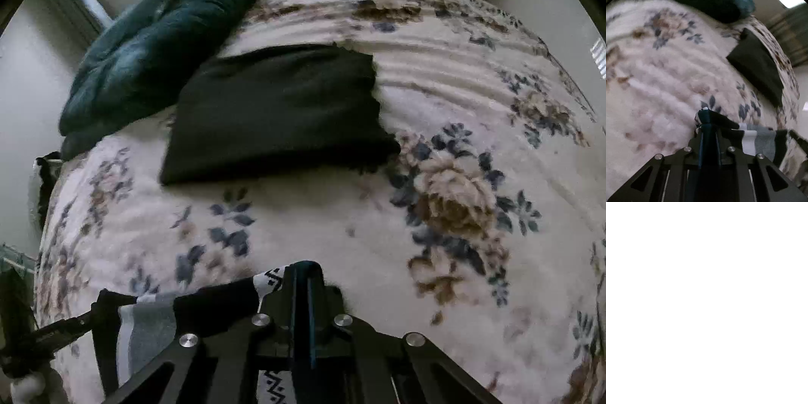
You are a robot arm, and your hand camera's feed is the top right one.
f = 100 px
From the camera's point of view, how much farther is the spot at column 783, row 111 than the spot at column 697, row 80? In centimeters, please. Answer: 15.0 centimetres
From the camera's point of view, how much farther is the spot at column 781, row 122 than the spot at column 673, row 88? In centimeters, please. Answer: 16.4 centimetres
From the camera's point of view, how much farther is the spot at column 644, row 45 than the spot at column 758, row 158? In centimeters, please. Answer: 9.7 centimetres
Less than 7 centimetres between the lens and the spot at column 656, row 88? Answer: no
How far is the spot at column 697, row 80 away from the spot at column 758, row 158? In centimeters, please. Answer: 18.2 centimetres
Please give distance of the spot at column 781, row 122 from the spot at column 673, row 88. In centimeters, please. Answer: 46.5 centimetres
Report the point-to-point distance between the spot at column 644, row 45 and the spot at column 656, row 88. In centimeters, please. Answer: 12.0 centimetres
